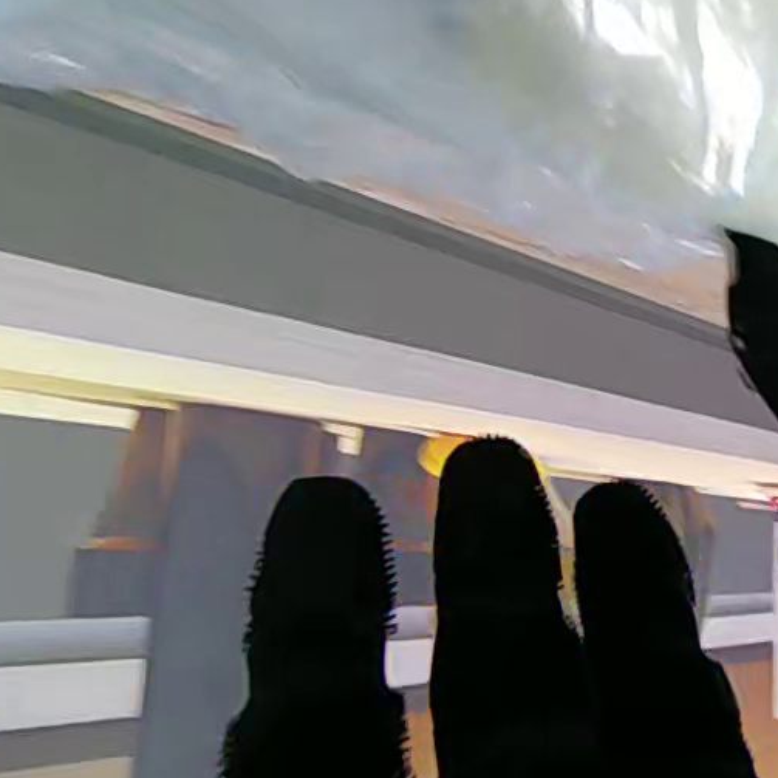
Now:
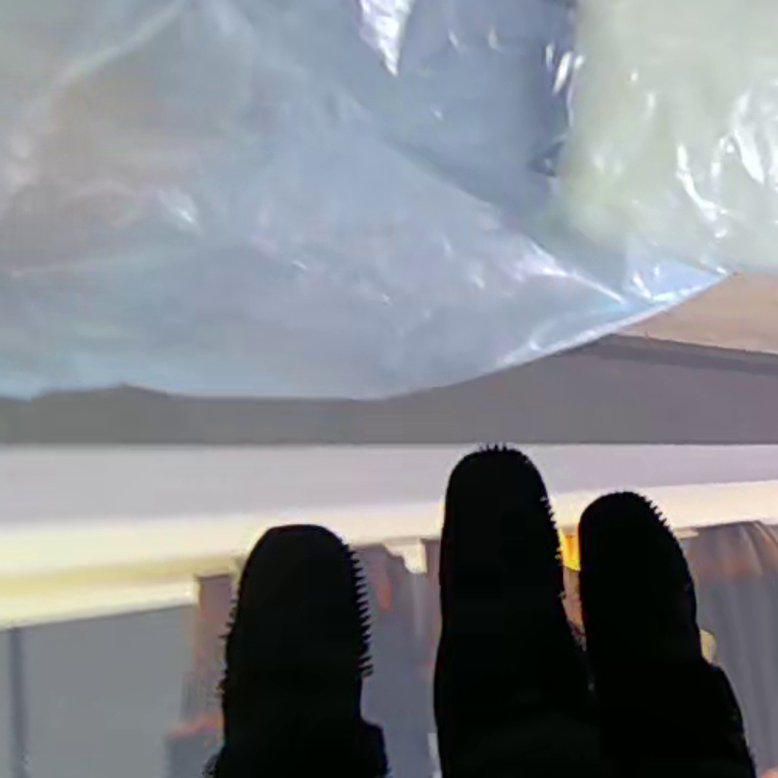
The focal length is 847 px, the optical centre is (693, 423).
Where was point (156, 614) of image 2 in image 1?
[90, 429]
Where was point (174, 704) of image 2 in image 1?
[90, 519]
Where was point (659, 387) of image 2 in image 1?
[623, 338]
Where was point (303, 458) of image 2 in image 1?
[261, 322]
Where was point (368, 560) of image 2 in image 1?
[304, 432]
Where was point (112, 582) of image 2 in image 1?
[52, 393]
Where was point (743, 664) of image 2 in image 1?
hidden
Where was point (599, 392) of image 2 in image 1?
[563, 328]
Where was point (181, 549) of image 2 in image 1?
[125, 378]
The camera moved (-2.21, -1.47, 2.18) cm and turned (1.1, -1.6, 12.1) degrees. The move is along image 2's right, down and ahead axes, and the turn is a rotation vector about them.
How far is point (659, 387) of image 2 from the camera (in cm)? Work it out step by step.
In image 1: (623, 338)
Lens distortion: small
With the camera's turn undone = (623, 338) rotated by (-1.1, 1.6, -12.1) degrees = (632, 368)
Shift in x = 632 - 659 = -27 px
Pixels from centre = 632 - 693 = -61 px
Depth = (focal length * move right - pixels from centre * move ahead) / shift = (847 * (-2.21) - (-61) * 2.18) / (-27) = (-1871.87 - (-132.98)) / (-27) = -1738.89 / (-27) = 64.4 cm
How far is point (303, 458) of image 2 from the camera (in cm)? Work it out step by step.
In image 1: (261, 322)
Lens distortion: small
With the camera's turn undone = (261, 322) rotated by (-1.1, 1.6, -12.1) degrees = (281, 428)
Shift in y = 428 - 458 = -30 px
Pixels from centre = 428 - 423 = 5 px
Depth = (focal length * move down - pixels from centre * move ahead) / shift = (847 * (-1.47) - 5 * 2.18) / (-30) = (-1245.09 - 10.9) / (-30) = -1255.99 / (-30) = 41.9 cm
